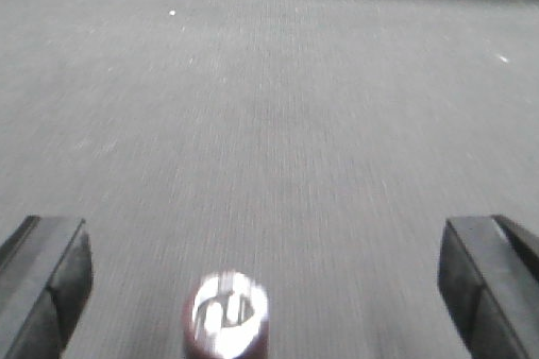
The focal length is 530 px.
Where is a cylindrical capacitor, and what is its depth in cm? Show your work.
Position in the image: (226, 309)
Opposite edges: (183, 326), (268, 326)
Size in the image = 268 - 183 = 85 px
Actual size ≈ 2.6 cm
Depth = focal length * actual size / size in the image = 530 * 2.6 / 85 = 16.2 cm
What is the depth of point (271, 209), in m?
0.280
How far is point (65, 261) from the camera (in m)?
0.105
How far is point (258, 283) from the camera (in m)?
0.237
